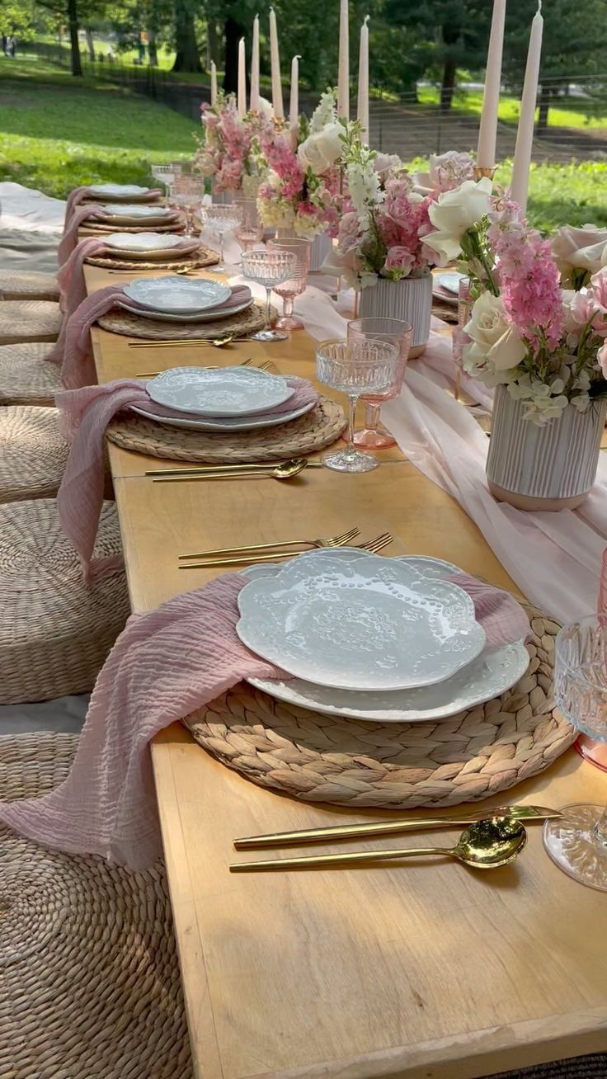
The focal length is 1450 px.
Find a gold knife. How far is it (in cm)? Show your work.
Position in the image: (392, 826)
Endpoints: (234, 845), (557, 809)
Size in pixels = √((557 − 234)² + (845 − 809)²) = 325 px
Actual size ≈ 24.9 cm
Distance from the camera = focal length × actual size / size in pixels = 1450 × 24.9 / 325 = 111.1 cm
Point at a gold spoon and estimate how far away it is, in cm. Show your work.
Position in the image: (467, 850)
Endpoints: (230, 871), (525, 838)
Size in pixels = √((525 − 230)² + (871 − 838)²) = 297 px
Actual size ≈ 22.5 cm
Distance from the camera = focal length × actual size / size in pixels = 1450 × 22.5 / 297 = 109.8 cm
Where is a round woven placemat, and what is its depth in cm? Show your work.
Position in the image: (393, 746)
Endpoints: (199, 743), (575, 731)
Size in pixels = √((575 − 199)² + (743 − 731)²) = 376 px
Actual size ≈ 30.6 cm
Distance from the camera = focal length × actual size / size in pixels = 1450 × 30.6 / 376 = 118.0 cm
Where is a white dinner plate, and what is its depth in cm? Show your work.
Position in the image: (404, 700)
Endpoints: (247, 679), (521, 676)
Size in pixels = √((521 − 247)² + (679 − 676)²) = 274 px
Actual size ≈ 23.0 cm
Distance from the camera = focal length × actual size / size in pixels = 1450 × 23.0 / 274 = 121.7 cm
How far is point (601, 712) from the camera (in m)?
1.117
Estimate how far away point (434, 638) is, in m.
1.287
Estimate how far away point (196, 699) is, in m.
1.210
